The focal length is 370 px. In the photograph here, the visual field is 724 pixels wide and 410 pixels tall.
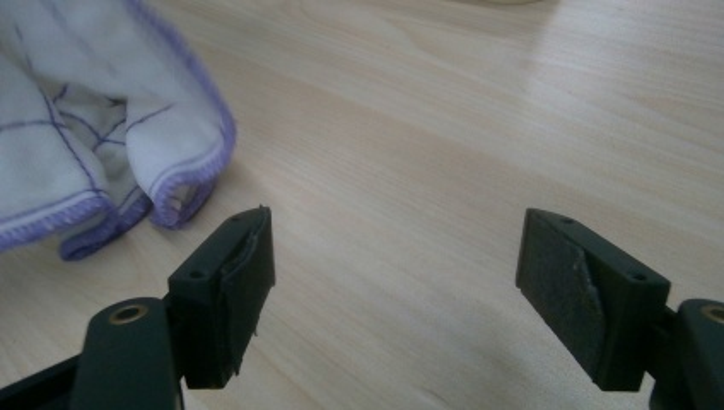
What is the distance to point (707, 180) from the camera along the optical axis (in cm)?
14.2

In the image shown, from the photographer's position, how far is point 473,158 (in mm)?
161

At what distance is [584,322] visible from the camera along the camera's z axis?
0.075 meters

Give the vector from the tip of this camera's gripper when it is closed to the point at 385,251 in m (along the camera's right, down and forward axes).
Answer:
(0.000, 0.011, 0.030)

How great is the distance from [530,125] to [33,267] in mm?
226

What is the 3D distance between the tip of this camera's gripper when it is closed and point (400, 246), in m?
0.032

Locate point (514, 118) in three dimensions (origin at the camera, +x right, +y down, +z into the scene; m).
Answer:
(0.070, -0.040, 0.170)

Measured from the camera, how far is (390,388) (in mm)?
116

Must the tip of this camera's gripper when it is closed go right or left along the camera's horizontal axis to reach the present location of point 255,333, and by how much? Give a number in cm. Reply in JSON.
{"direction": "left", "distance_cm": 4.6}

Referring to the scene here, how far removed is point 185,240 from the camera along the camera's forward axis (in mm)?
156

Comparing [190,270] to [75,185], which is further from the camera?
[75,185]

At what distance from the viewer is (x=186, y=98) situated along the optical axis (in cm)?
16.4

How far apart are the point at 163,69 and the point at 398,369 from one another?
0.159 m

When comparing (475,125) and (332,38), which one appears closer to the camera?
(475,125)

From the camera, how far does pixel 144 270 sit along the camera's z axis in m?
0.150

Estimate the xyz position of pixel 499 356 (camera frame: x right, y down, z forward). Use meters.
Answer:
(0.044, 0.048, 0.117)

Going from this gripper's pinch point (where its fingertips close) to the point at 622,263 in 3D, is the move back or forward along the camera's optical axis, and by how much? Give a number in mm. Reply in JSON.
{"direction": "back", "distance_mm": 42}

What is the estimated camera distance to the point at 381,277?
13.7cm

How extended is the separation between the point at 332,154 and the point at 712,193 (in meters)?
0.150

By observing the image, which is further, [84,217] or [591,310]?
[84,217]

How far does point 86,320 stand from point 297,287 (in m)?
0.084

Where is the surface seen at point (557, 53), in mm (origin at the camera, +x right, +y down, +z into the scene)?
(101, -78, 190)

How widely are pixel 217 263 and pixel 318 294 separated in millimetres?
75

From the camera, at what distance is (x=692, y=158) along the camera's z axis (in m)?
0.148

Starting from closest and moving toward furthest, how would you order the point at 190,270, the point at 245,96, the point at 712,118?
1. the point at 190,270
2. the point at 712,118
3. the point at 245,96

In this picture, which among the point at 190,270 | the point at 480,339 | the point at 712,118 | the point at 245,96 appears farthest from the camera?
the point at 245,96

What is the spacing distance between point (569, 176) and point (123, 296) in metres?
0.184
